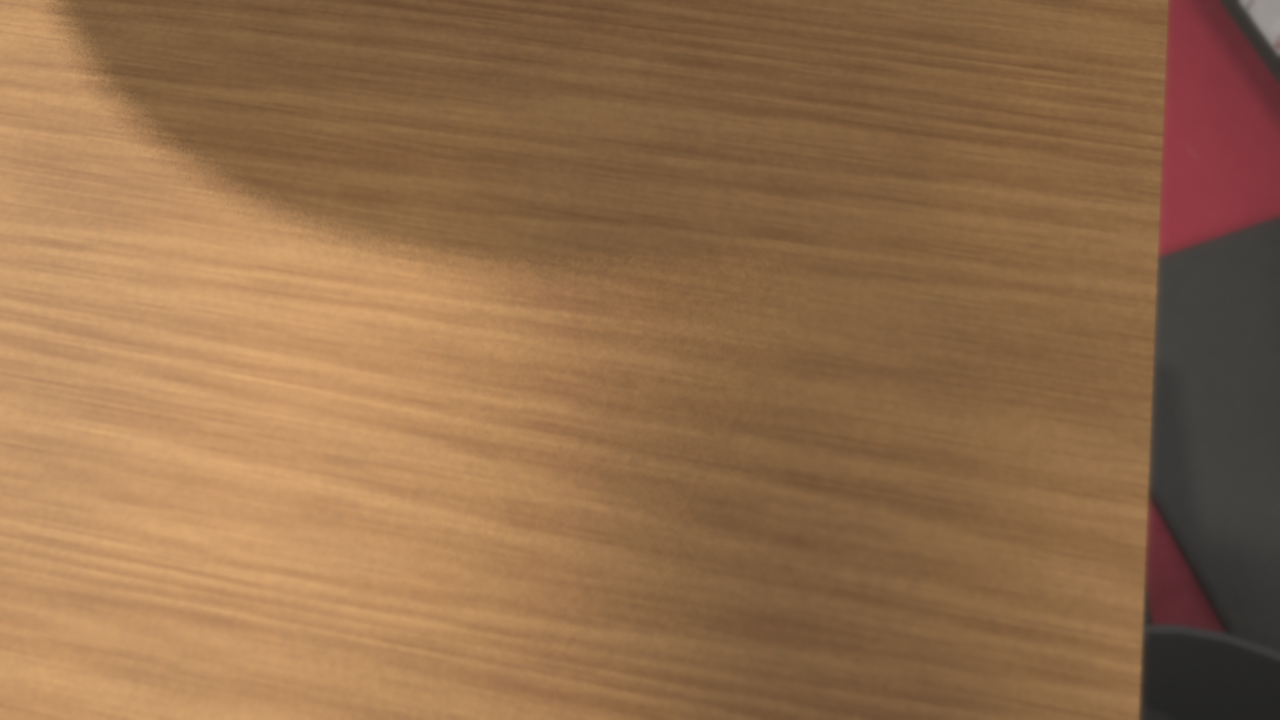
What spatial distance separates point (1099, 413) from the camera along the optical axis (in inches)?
4.99

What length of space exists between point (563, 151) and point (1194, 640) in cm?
42.3

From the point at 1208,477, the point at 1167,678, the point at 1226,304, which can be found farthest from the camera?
the point at 1226,304

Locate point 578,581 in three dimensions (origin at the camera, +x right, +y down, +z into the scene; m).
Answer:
(-0.006, 0.022, 0.122)

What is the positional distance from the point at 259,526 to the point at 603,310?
0.137ft

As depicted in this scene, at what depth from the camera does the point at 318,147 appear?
14.6cm

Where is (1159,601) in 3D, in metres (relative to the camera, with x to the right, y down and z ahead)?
(0.247, 0.115, 0.596)

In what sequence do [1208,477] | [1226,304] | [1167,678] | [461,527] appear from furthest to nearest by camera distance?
[1226,304] > [1208,477] > [1167,678] > [461,527]

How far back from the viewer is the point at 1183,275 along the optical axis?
659 mm

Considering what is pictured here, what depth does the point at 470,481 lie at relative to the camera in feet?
0.418

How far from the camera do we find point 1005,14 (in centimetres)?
14.9

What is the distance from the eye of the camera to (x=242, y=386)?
133mm

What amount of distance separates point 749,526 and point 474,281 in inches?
1.60

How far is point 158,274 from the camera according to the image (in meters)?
0.140

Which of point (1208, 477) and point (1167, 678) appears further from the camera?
point (1208, 477)

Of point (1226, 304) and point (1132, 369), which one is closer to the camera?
point (1132, 369)

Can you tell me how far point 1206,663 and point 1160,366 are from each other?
185 mm

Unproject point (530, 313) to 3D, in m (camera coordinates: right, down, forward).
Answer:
(-0.012, -0.005, 0.135)

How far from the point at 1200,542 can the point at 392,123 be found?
0.550 m

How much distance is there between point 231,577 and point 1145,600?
43.5 centimetres

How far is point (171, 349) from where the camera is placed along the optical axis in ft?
0.445

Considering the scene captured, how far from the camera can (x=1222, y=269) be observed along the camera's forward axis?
2.162ft

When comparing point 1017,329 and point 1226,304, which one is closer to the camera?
point 1017,329
